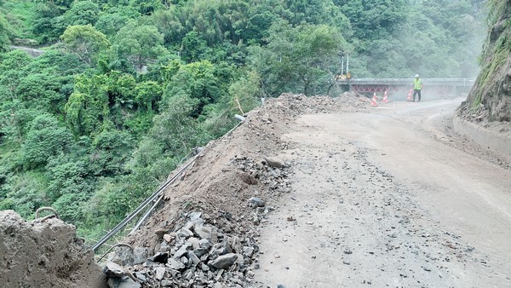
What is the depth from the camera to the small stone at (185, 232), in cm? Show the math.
Opposite edges: (177, 231), (193, 235)
Actual span across the view ~ 20.6 cm
Apparent span = sqrt((193 - 177)**2 + (235 - 231)**2) = 16 px
Focal length ~ 400 px
Depth = focal length * actual span / apparent span = 400 * 20.6 / 16 = 515.0 cm
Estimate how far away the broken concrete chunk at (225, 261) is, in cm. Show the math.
Opposite edges: (208, 264), (237, 256)
Actual span across the view ~ 34.9 cm
Apparent span = sqrt((237 - 208)**2 + (264 - 256)**2) = 30 px
Depth = focal length * actual span / apparent span = 400 * 34.9 / 30 = 465.3 cm
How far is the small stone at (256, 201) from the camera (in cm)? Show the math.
Opposite edges: (248, 200), (265, 204)
Actual span across the view ~ 27.8 cm
Apparent span = sqrt((265 - 248)**2 + (204 - 200)**2) = 17 px
Depth = focal length * actual span / apparent span = 400 * 27.8 / 17 = 654.1 cm
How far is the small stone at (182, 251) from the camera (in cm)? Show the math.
Opposite edges: (188, 243), (174, 258)
Actual span across the view ~ 23.5 cm
Apparent span = sqrt((188 - 174)**2 + (258 - 243)**2) = 21 px
Depth = focal length * actual span / apparent span = 400 * 23.5 / 21 = 447.6 cm
